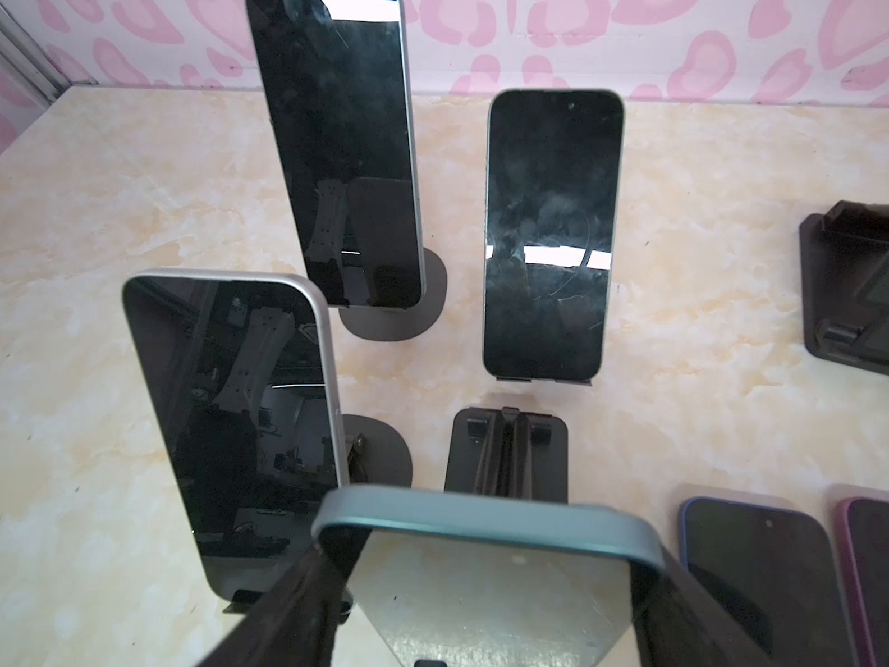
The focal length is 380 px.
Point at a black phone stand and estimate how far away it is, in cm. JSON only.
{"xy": [507, 450], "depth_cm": 19.0}
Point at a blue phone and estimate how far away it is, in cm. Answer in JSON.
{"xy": [761, 583], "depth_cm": 18.6}
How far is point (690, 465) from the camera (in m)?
0.221
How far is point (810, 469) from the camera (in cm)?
21.6
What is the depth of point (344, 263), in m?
0.218
